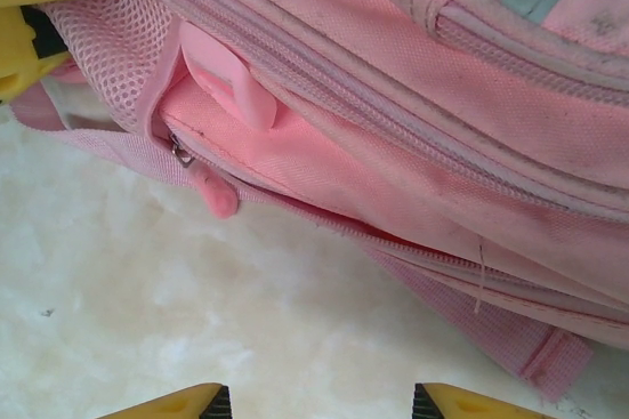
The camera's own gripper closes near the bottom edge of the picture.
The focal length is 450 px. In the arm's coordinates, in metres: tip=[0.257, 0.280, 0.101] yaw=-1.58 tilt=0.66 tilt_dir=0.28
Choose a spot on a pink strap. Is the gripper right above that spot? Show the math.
Pink strap: pixel (546, 356)
Where the gripper would land: (369, 362)
Error right in the picture: about 0.067 m
Error up in the picture: about 0.003 m
Picture right, in the arm's axes = (cos(yaw), sin(yaw)) = (cos(-1.58), sin(-1.58)) = (-0.009, -1.000)
Picture up, in the arm's axes = (-sin(yaw), cos(yaw)) = (1.000, -0.009)
Move = error right * picture right + error up * picture up = 0.067 * (-0.009, -1.000) + 0.003 * (1.000, -0.009) = (0.002, -0.067) m
Goal = tip + move = (0.257, 0.280) + (0.002, -0.067) = (0.259, 0.213) m
Length of the move = sqrt(0.002^2 + (-0.067)^2) = 0.067 m
Lined up (within 0.02 m)? 0.067 >= 0.02, so no
